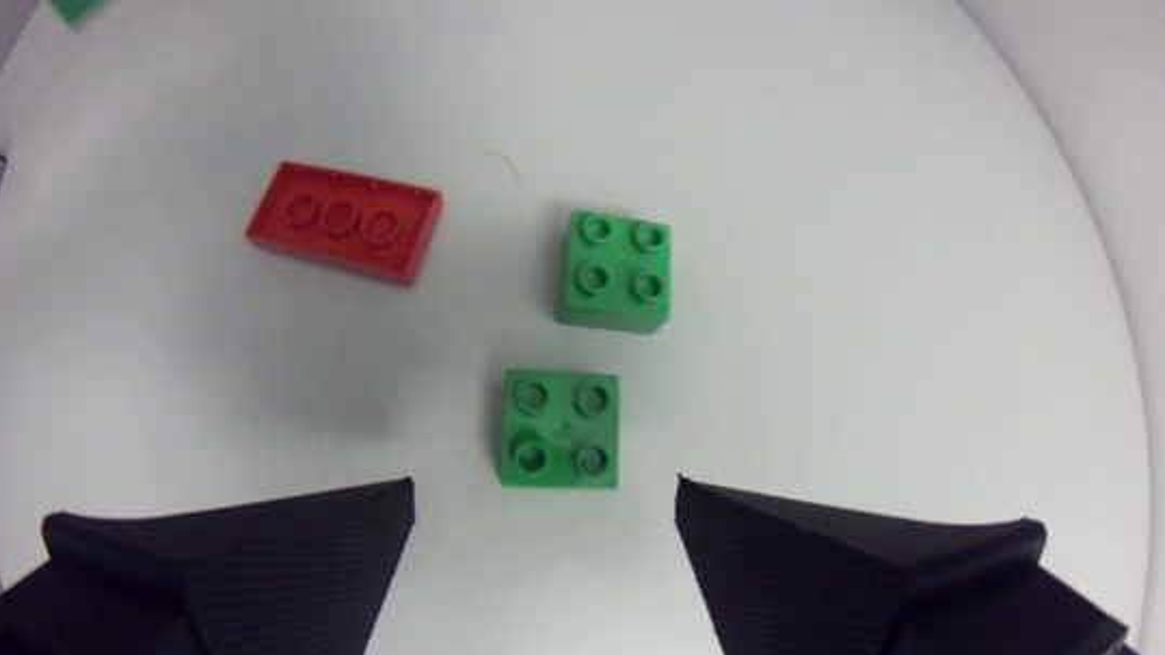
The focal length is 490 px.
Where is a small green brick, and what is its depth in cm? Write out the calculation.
Position in the image: (560, 424)
Opposite edges: (500, 428), (619, 428)
Span in the image = 619 - 500 = 119 px
Real span ≈ 3.1 cm
Depth = focal length × real span / span in the image = 490 × 3.1 / 119 = 12.8 cm
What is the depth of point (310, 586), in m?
0.065
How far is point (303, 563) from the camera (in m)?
0.063
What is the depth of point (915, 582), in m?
0.041
